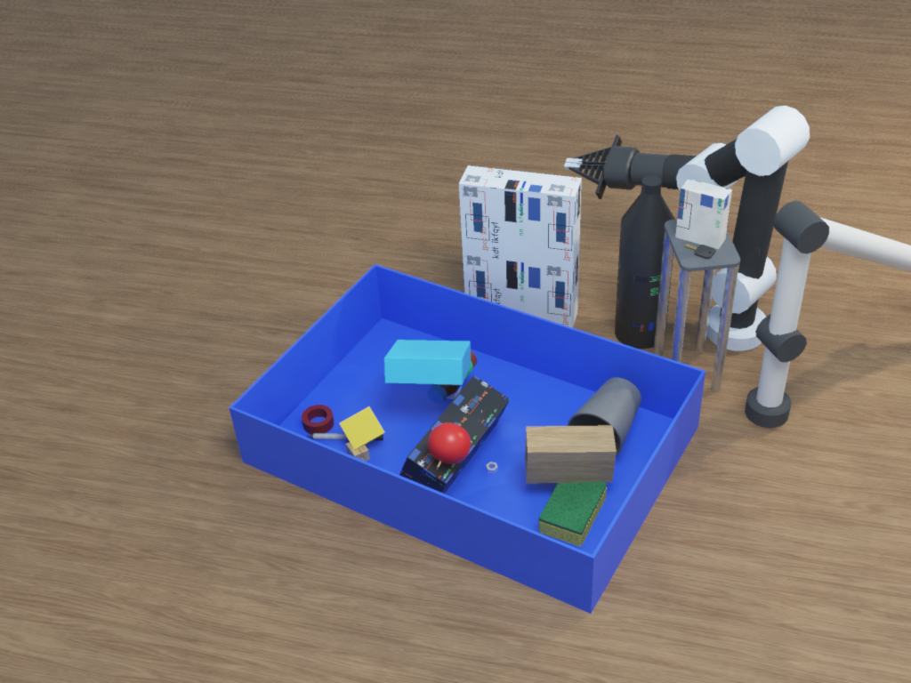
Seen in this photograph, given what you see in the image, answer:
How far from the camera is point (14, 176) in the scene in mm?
2432

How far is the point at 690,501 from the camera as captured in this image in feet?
5.395

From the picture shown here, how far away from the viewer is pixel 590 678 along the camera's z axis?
1430 mm

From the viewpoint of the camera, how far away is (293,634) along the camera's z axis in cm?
150.2

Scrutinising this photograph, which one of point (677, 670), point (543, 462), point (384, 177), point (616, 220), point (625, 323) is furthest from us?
point (384, 177)

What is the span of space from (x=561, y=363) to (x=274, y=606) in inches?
24.07

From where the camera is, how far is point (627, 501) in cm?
149.4

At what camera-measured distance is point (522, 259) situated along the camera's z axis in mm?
1871

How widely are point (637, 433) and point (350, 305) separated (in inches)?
20.72

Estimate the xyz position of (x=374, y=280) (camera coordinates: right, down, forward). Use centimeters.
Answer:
(-14.1, -10.6, 193.1)

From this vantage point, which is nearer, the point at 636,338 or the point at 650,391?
the point at 650,391

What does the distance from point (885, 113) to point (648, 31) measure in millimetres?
649

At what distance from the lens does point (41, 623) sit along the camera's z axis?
1536 millimetres

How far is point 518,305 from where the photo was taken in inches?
76.35

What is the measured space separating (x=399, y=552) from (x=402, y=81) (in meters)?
1.424

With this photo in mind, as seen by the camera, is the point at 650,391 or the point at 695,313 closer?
the point at 650,391

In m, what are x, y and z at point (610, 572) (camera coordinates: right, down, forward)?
(0.214, 0.318, 1.532)

